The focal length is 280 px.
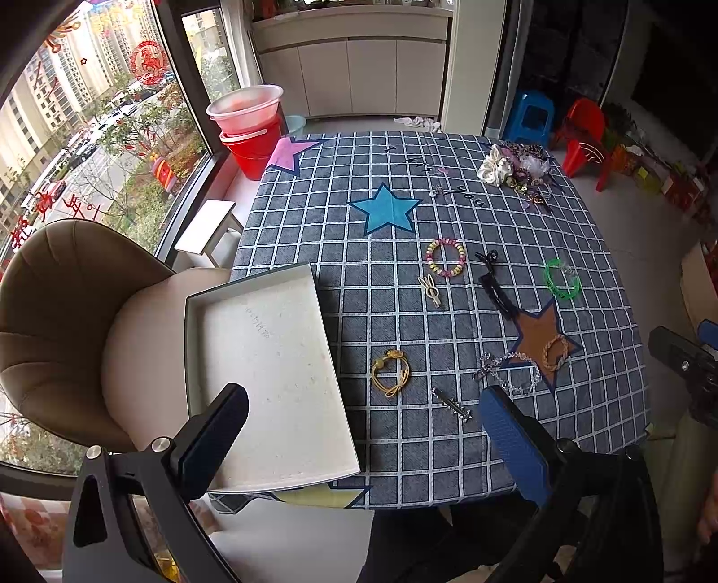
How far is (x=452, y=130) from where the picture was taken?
1463 millimetres

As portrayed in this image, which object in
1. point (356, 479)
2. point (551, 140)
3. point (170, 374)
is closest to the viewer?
point (356, 479)

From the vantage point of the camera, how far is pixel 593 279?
40.0 centimetres

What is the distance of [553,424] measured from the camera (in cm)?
30.1

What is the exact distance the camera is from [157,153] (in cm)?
83.2

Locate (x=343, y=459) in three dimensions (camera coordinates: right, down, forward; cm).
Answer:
(-2.4, 18.7, 30.4)

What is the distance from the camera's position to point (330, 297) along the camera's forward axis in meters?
0.403

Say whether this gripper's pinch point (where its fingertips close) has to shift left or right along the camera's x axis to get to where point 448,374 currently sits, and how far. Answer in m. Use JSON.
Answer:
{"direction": "right", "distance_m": 0.114}

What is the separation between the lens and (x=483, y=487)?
275 millimetres

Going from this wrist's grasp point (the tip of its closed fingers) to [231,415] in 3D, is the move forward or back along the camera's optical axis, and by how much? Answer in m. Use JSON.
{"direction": "back", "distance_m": 0.040}

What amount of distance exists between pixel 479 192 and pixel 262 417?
21.64 inches

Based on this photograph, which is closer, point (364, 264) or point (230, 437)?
point (230, 437)

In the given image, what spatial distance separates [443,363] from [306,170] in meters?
0.469

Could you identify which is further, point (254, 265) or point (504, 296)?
point (254, 265)

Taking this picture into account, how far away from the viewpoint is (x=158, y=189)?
905 mm

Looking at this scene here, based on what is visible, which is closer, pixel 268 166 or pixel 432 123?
pixel 268 166

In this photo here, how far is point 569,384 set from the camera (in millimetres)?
323

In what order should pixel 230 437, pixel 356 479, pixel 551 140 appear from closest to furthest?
pixel 230 437 < pixel 356 479 < pixel 551 140

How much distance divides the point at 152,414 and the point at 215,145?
4.742ft

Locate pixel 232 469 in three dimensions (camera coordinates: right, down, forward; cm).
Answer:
(-17.4, 21.9, 29.5)

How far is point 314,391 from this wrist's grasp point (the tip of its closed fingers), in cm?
23.0

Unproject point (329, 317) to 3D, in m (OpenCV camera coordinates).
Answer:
(-0.046, 0.015, 0.388)

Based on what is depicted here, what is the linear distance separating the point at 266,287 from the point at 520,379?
39.8 centimetres

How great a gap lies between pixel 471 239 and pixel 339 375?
0.309 meters

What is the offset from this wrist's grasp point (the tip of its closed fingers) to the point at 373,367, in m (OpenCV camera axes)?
(0.015, 0.044, 0.219)

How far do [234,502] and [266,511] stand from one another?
1.893ft

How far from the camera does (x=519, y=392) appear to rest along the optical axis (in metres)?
0.327
